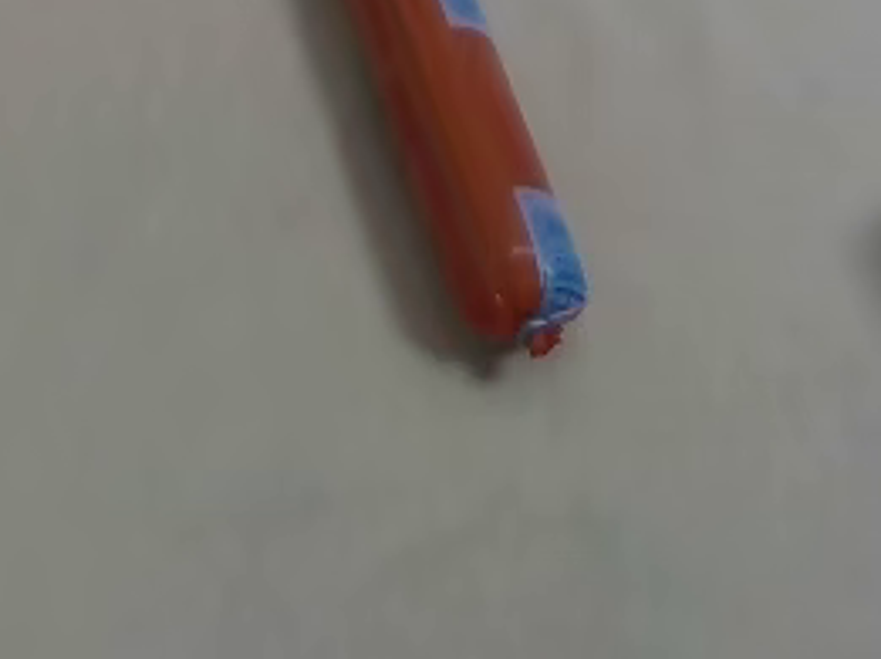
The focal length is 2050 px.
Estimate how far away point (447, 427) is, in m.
0.430
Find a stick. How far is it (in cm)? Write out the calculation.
Pixel: (447, 65)
Endpoints: (380, 99), (496, 53)
Apparent size = √((496 - 380)² + (99 - 53)²) = 125 px
Physical size ≈ 2.8 cm
Distance = focal length × physical size / apparent size = 2050 × 2.8 / 125 = 45.9 cm
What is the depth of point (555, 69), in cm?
49.0
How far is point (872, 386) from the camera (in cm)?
43.8
